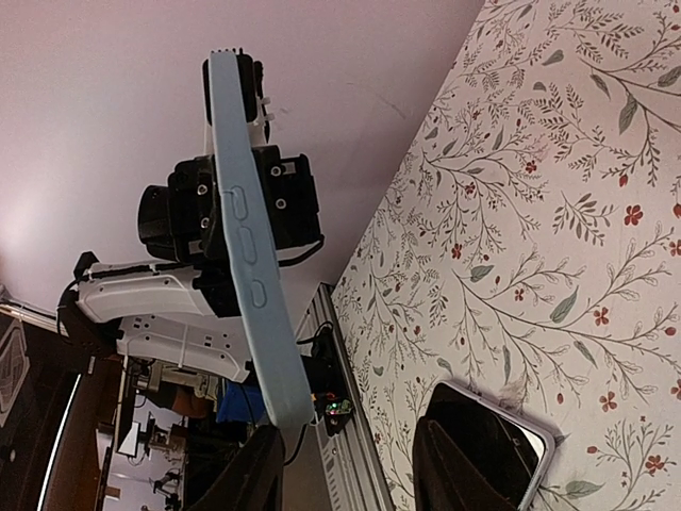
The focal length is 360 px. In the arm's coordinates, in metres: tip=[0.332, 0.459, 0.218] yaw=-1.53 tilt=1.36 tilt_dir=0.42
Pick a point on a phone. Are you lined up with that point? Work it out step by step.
Phone: pixel (497, 458)
Where the gripper would land if lowered straight down: (625, 426)
Offset right in the image ≈ -0.109 m
Offset up in the image ≈ 0.009 m (measured in the arm's xy plane; from this camera angle, the point appears below the landing spot)
Image right, in the arm's axes = (cos(yaw), sin(yaw)) = (cos(-1.53), sin(-1.53)) = (0.041, -0.999)
Image up, in the arm's axes = (-sin(yaw), cos(yaw)) = (0.999, 0.041)
Move = offset right × image right + offset up × image up = -0.109 × (0.041, -0.999) + 0.009 × (0.999, 0.041) = (0.005, 0.109) m
Target = tip + move = (0.332, 0.459) + (0.005, 0.109) = (0.337, 0.568) m
Distance to move = √(0.005² + 0.109²) = 0.109 m
Lined up (within 0.02 m)? 0.109 ≥ 0.02, so no
